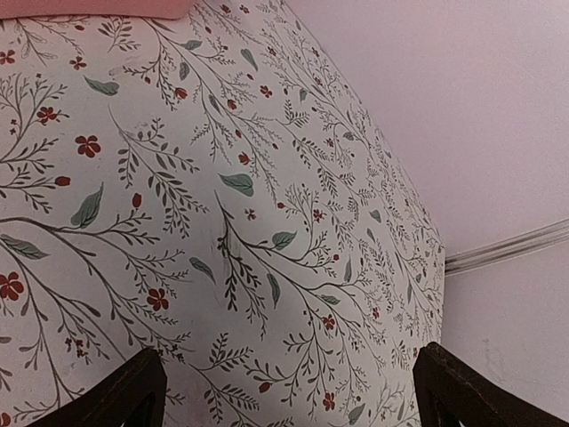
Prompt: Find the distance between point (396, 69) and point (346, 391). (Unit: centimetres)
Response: 46.9 centimeters

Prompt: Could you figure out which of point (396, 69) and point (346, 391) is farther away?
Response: Point (396, 69)

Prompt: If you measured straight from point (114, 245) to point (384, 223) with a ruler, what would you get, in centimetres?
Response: 35.2 centimeters

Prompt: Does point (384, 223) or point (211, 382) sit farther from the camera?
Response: Point (384, 223)

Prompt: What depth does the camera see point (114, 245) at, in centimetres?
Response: 15.6 centimeters

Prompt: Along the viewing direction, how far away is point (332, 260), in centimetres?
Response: 29.9 centimeters

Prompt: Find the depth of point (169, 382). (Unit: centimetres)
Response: 15.1 centimeters

